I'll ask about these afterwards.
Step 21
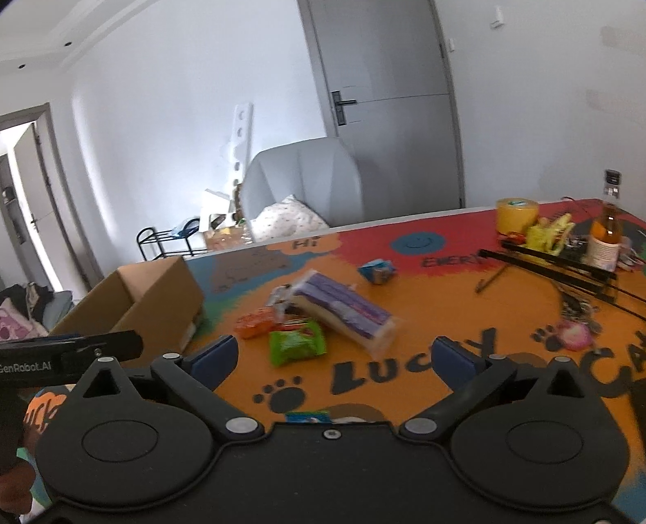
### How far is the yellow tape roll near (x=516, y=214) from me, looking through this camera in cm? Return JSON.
{"answer_cm": 43.4}

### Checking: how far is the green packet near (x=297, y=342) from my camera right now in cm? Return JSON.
{"answer_cm": 31.2}

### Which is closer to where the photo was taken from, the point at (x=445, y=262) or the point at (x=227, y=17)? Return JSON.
{"answer": "point at (x=445, y=262)"}

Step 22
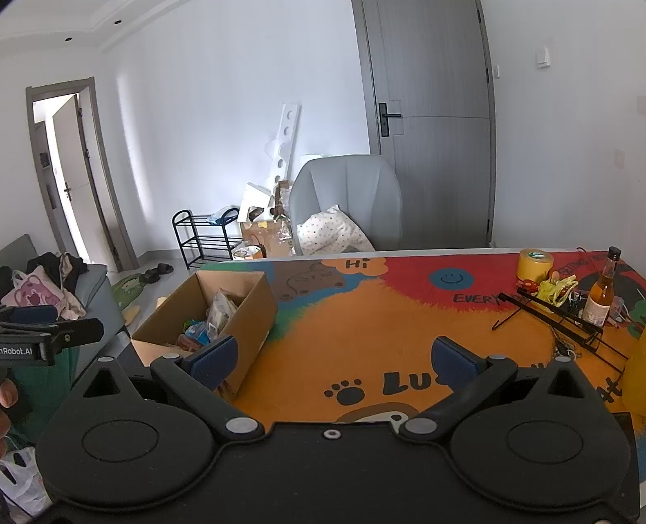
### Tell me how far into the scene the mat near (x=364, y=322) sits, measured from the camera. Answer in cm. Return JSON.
{"answer_cm": 52.5}

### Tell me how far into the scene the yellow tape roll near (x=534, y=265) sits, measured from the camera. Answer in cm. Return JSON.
{"answer_cm": 51.2}

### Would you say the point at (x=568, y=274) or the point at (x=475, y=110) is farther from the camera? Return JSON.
{"answer": "point at (x=475, y=110)"}

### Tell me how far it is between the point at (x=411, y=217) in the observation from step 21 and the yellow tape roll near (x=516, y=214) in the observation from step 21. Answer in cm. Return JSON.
{"answer_cm": 23.6}

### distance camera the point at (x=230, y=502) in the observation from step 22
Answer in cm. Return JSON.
{"answer_cm": 3.5}

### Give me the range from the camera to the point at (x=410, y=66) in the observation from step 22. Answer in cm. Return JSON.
{"answer_cm": 167.5}

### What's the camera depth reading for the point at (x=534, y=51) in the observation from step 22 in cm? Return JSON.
{"answer_cm": 87.7}

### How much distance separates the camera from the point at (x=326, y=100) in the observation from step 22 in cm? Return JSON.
{"answer_cm": 191.5}

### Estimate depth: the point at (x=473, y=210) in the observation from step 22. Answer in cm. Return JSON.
{"answer_cm": 203.2}

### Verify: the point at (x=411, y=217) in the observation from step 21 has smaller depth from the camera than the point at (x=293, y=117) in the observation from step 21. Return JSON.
{"answer": true}

